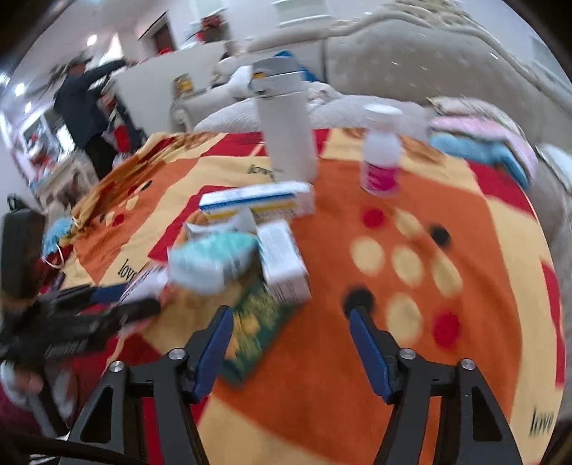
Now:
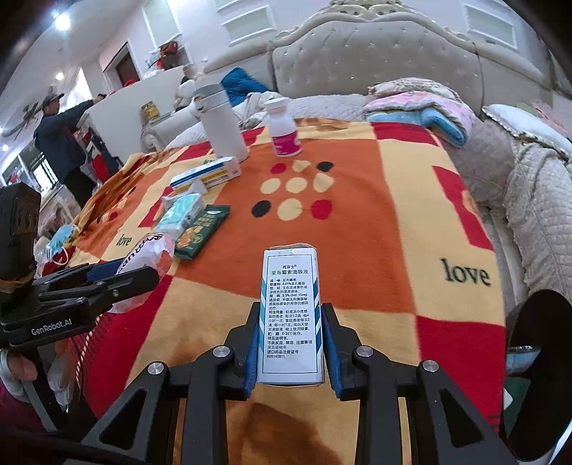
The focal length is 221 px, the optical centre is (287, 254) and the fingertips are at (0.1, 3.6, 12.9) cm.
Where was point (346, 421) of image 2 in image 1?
out of view
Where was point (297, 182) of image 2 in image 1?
[408, 261]
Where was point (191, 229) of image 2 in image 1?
[238, 320]
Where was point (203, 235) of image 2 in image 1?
[260, 341]
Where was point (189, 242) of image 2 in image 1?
[239, 352]
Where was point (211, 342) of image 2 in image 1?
out of view
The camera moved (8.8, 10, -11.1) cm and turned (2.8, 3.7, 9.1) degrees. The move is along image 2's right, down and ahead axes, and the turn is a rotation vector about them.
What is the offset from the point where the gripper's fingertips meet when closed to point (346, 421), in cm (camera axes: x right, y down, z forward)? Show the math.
In image 1: out of view, so can't triangulate
Depth by eye ≈ 10.9 cm
Right of the camera ≈ 3.8 cm
Down from the camera ≈ 10.8 cm
Offset = (right, down, depth) - fingertips = (3.8, 10.8, 10.9) - (0.1, 3.6, 12.9) = (3.7, 7.2, -2.0) cm
Between the fingers? no
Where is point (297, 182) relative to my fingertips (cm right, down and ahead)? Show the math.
In image 1: (408, 261)
Lens distortion: too large to triangulate
Depth by eye ≈ 30.1 cm
Right of the camera ≈ 1.3 cm
Down from the camera ≈ -10.1 cm
Offset = (right, down, depth) - fingertips = (1.3, -10.1, 30.1) - (0.1, 3.6, 12.9) = (1.2, -13.7, 17.2) cm
Between the fingers? no
